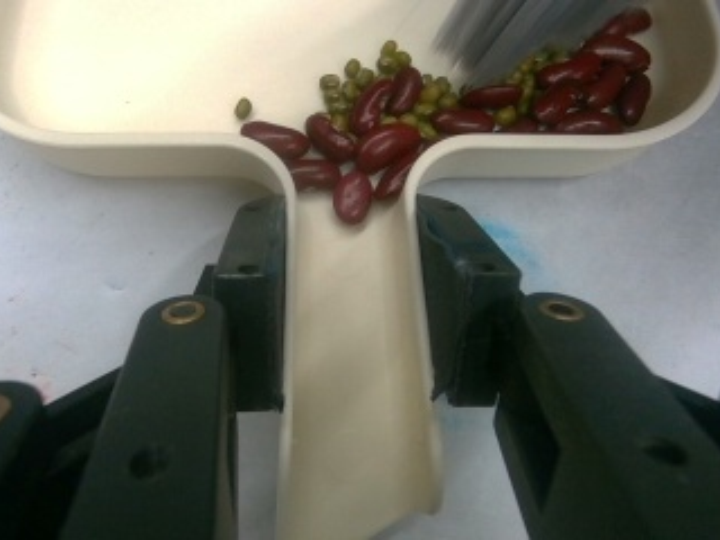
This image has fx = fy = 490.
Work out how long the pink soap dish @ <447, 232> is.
This image doesn't seem to have a pink soap dish in it.
